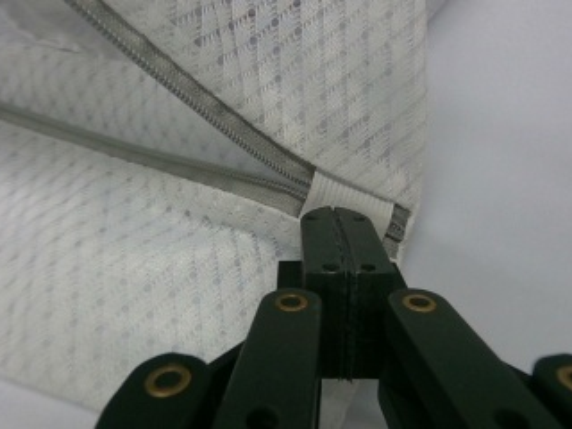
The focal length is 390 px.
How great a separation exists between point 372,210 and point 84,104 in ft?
0.32

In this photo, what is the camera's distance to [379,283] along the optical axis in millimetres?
75

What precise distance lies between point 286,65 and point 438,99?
7.0cm

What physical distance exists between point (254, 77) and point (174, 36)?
0.072 feet

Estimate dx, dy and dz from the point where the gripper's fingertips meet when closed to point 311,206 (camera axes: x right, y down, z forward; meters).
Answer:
(-0.005, -0.009, 0.001)

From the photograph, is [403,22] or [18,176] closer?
[403,22]

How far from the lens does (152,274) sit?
0.13 metres

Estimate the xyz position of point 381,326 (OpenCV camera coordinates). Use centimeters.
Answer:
(1.9, 2.2, 7.7)

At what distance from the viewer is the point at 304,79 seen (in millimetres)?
99

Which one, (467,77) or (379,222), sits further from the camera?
(467,77)

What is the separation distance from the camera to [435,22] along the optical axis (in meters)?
0.16

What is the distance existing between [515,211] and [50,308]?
0.16 metres

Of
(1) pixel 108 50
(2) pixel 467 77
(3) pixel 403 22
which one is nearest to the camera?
(3) pixel 403 22

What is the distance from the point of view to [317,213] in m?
0.10

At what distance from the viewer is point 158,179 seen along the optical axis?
13.4 cm

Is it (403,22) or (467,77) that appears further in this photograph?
(467,77)

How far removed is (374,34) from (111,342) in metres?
0.12

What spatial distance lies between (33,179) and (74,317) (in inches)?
1.95

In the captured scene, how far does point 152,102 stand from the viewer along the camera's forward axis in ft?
0.40

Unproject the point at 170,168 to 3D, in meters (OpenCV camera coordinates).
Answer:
(-0.039, -0.016, 0.134)

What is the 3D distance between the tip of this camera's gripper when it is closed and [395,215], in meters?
0.02

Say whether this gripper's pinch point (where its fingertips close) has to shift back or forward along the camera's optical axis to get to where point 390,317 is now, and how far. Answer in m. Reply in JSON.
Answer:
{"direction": "back", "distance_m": 0.043}

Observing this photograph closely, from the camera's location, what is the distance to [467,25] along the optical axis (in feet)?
0.51

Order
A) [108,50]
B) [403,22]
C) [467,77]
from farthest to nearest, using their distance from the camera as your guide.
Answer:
[467,77] > [108,50] > [403,22]

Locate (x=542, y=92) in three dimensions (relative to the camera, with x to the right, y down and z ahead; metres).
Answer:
(0.096, -0.046, 0.141)

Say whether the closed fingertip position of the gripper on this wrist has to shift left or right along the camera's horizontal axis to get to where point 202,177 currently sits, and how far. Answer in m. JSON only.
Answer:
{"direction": "left", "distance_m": 0.040}

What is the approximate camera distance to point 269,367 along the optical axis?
0.180 feet
